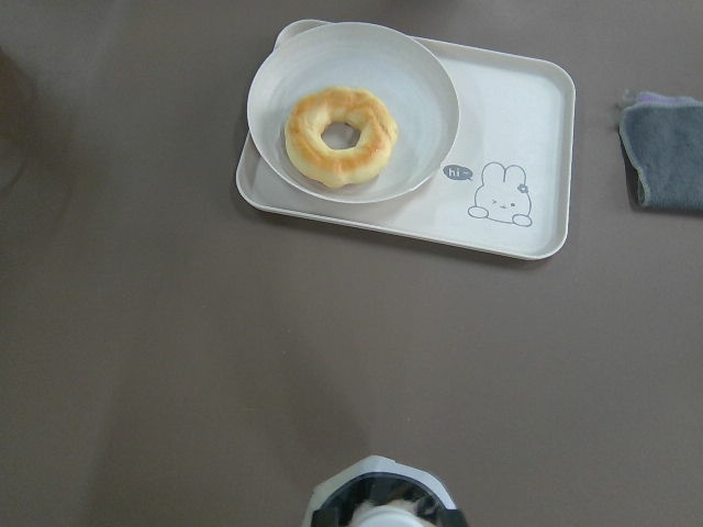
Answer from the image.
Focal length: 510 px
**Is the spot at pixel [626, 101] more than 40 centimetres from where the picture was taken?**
yes

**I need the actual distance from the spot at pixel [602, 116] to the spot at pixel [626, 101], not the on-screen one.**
Roughly 3.5 centimetres in a straight line.

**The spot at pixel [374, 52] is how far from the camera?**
I'd estimate 52.0 centimetres.

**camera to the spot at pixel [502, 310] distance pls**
44.8 centimetres.

